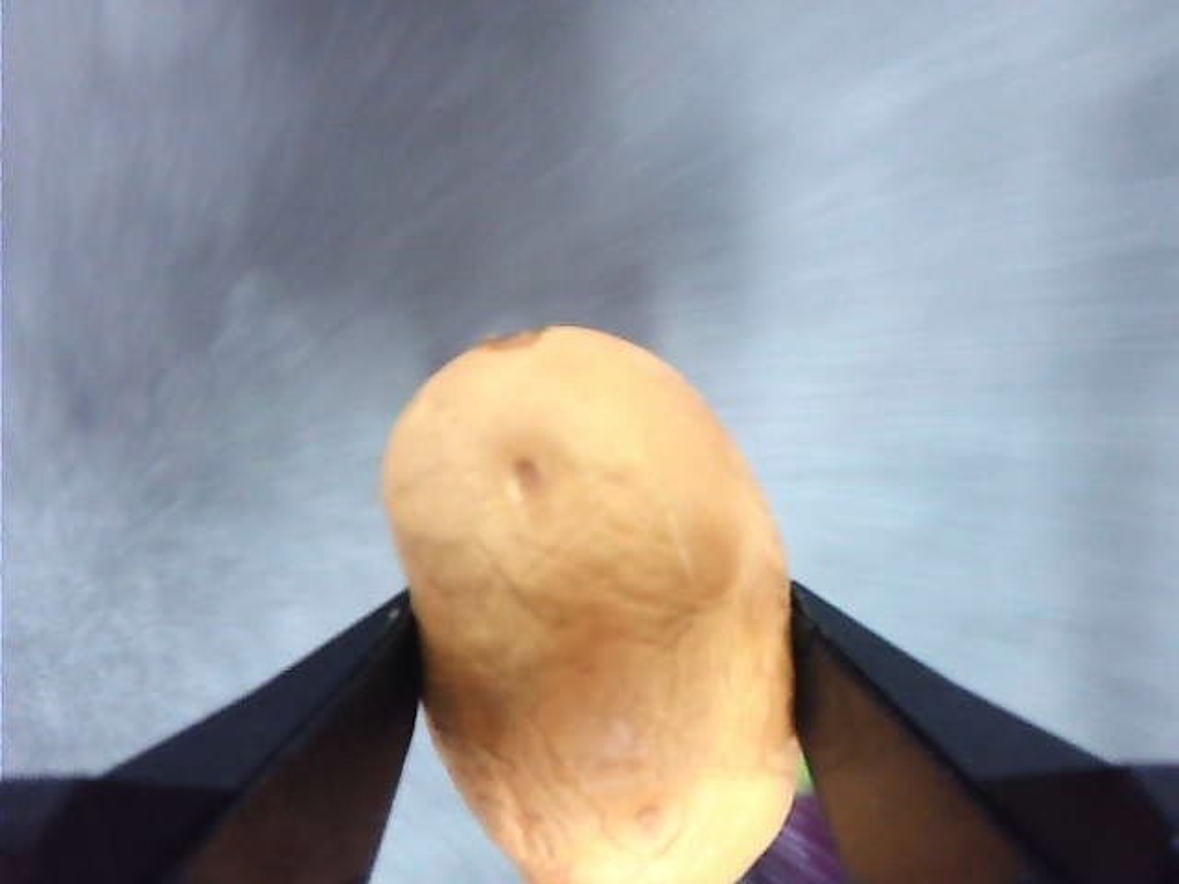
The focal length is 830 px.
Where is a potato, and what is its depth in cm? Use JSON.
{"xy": [586, 542], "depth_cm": 11.0}
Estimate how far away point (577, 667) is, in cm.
11.2
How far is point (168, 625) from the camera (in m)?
0.186
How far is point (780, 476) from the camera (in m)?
0.228
